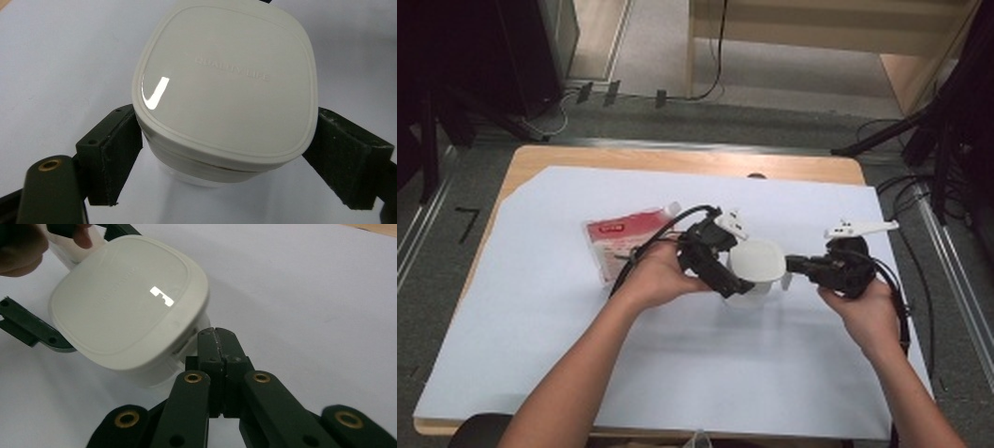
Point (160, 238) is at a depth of 33.9cm.
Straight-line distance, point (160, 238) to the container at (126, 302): 27.0cm.
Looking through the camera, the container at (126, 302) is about 11.2cm away.
